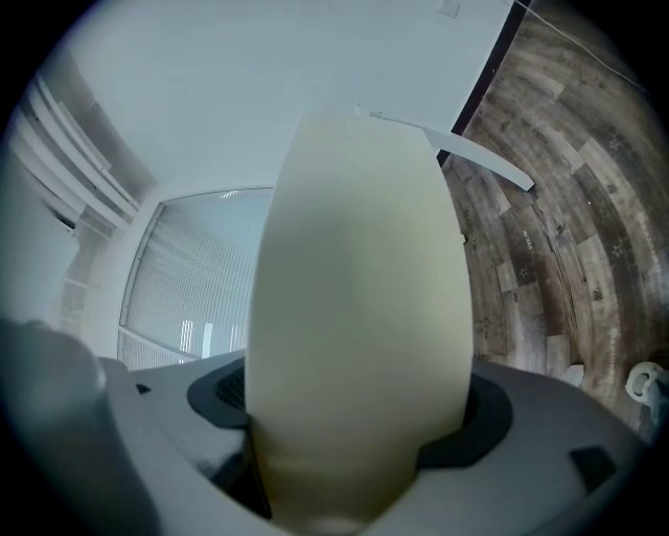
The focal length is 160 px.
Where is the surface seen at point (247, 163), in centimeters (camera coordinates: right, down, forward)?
(-55.9, -66.2, 80.7)

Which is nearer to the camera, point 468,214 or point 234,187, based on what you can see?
point 468,214

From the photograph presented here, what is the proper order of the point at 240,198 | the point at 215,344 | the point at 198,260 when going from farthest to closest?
1. the point at 240,198
2. the point at 198,260
3. the point at 215,344

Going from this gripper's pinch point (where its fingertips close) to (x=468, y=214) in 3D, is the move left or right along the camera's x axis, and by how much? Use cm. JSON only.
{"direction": "right", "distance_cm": 82.3}

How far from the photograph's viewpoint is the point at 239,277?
29.99 inches

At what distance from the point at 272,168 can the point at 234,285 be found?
73.8 centimetres

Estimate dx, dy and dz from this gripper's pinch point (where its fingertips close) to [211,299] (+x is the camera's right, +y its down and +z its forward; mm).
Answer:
(-662, 110, 607)

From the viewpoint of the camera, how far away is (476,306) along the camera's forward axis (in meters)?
0.708

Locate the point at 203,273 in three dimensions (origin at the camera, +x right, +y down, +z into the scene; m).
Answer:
(-0.767, 0.024, 0.755)

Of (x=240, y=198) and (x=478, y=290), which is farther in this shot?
(x=240, y=198)

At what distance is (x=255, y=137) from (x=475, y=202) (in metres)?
1.319

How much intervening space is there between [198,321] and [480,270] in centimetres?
157.2

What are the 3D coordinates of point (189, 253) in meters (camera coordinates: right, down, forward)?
(-0.929, -0.099, 0.789)

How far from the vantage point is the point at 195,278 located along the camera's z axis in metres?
0.742

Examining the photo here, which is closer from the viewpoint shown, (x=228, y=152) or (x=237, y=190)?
(x=228, y=152)

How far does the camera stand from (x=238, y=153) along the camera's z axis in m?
0.737

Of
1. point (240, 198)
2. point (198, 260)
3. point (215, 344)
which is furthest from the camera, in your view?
point (240, 198)

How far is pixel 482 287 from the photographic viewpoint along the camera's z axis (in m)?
0.685

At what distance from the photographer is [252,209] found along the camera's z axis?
903mm

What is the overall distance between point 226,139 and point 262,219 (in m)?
0.537

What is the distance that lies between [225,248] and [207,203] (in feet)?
1.547

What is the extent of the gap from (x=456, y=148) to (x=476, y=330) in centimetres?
88.6

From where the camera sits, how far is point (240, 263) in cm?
78.8

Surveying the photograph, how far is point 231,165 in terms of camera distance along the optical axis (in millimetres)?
801

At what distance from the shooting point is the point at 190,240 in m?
0.820

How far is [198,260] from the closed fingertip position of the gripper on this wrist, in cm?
107.5

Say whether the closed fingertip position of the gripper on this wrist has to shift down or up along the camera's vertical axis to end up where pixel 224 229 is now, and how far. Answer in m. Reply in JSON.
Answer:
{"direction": "up", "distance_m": 0.300}
